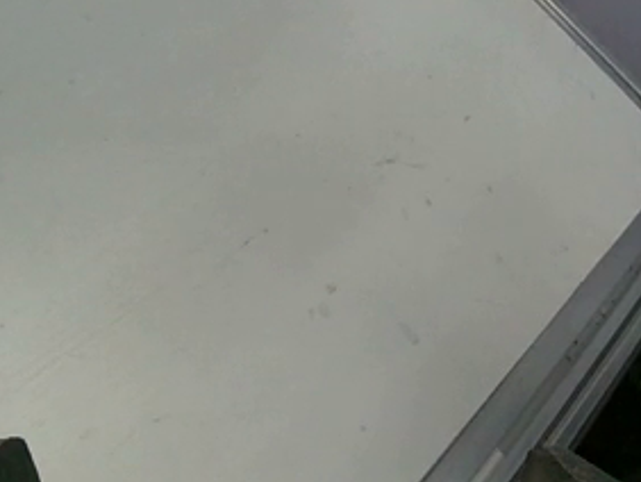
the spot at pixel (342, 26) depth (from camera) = 60.3 centimetres.
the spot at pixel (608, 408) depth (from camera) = 53.0 centimetres.
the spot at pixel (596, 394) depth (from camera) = 53.7 centimetres.
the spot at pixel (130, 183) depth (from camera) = 47.8 centimetres.
